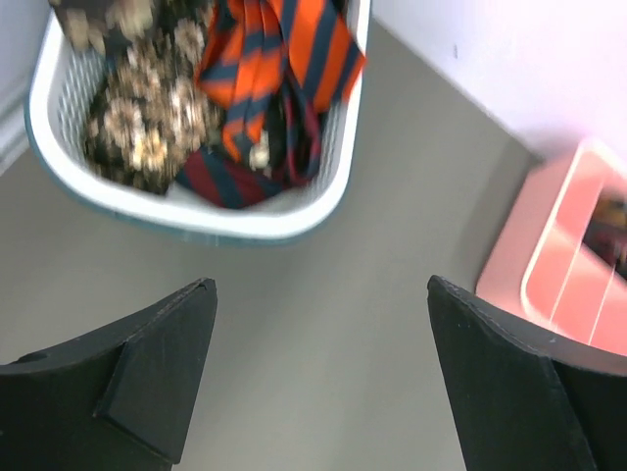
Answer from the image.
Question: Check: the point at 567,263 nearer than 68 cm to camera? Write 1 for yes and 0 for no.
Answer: 1

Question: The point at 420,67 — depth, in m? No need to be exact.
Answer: Around 0.49 m.

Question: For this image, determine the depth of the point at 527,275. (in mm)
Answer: Around 386 mm.

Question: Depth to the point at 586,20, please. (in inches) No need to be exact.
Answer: Around 15 in.

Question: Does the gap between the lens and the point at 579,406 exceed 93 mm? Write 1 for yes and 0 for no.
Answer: 0

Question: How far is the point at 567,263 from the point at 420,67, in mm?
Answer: Around 300 mm.

